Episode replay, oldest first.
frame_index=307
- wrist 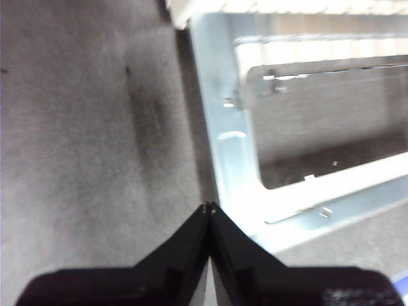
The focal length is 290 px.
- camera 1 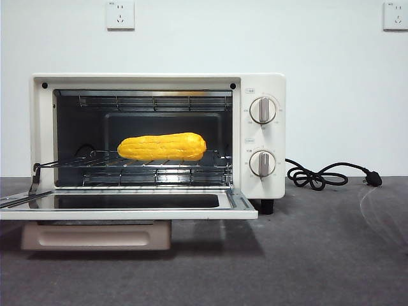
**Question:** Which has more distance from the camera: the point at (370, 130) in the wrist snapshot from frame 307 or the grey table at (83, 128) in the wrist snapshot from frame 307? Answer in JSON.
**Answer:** {"estimate": "point at (370, 130) in the wrist snapshot from frame 307"}

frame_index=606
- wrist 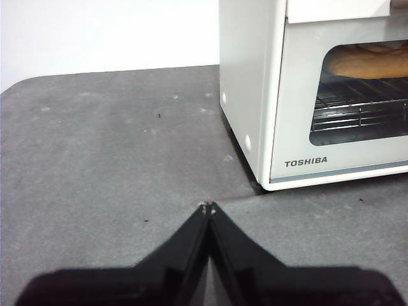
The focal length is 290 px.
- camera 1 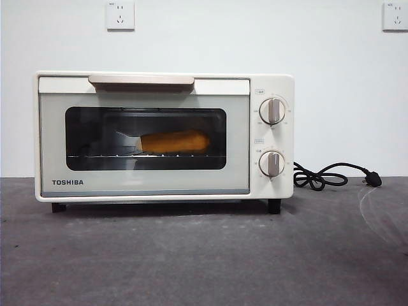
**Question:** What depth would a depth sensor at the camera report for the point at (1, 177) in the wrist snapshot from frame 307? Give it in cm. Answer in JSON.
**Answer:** {"estimate_cm": 17.5}

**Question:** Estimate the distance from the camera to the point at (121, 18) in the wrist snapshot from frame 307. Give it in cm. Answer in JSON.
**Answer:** {"estimate_cm": 19.8}

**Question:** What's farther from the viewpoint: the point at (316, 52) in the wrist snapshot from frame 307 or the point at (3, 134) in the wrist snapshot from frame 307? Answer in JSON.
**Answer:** {"estimate": "point at (316, 52) in the wrist snapshot from frame 307"}

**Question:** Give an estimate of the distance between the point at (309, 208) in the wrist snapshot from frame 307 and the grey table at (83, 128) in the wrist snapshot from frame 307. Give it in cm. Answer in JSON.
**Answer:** {"estimate_cm": 17.2}

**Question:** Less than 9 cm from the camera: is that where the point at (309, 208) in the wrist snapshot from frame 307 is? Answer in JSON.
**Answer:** {"estimate": false}

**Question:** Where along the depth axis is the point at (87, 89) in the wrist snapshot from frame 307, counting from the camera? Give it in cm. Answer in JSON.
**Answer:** {"estimate_cm": 19.1}

